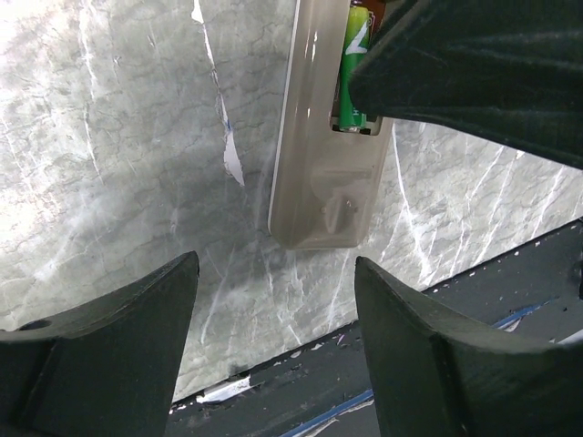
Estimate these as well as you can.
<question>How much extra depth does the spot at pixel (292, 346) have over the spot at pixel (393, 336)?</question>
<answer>10.8 centimeters</answer>
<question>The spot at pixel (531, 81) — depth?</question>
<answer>8.4 centimeters</answer>
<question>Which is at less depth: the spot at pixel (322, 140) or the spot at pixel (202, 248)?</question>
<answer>the spot at pixel (322, 140)</answer>
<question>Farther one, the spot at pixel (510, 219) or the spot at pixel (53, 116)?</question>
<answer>the spot at pixel (510, 219)</answer>
